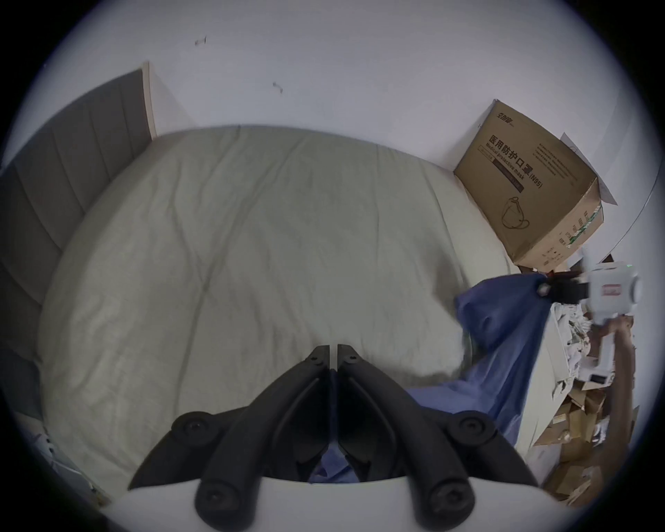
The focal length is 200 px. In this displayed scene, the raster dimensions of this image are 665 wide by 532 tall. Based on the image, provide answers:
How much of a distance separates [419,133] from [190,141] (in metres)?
0.95

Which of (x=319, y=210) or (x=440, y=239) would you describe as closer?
(x=319, y=210)

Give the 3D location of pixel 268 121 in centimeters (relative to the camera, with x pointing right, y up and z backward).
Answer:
(-26.2, 59.1, -63.0)

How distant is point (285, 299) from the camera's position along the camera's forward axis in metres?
0.29

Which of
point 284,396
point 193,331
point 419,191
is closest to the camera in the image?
point 284,396

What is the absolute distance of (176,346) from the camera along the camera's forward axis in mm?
206

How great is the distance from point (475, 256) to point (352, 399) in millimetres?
569

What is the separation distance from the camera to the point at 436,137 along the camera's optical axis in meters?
0.71

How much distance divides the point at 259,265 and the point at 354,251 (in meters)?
0.17

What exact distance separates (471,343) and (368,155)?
66.3 centimetres

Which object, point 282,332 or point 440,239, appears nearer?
point 282,332

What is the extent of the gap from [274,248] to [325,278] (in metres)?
0.10

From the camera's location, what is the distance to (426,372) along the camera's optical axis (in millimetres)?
268

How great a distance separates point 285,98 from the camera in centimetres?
56.0

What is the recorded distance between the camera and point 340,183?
483 millimetres

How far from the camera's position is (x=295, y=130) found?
2.114 ft

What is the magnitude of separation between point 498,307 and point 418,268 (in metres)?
0.18

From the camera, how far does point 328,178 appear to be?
484 mm

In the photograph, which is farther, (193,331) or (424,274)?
(424,274)

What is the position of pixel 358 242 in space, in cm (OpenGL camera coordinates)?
(5.1, 4.9, -38.3)

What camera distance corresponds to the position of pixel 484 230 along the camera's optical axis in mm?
583

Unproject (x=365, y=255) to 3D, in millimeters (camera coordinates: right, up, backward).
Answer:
(62, 22, -368)

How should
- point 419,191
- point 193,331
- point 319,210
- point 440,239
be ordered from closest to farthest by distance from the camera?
point 193,331 < point 319,210 < point 440,239 < point 419,191
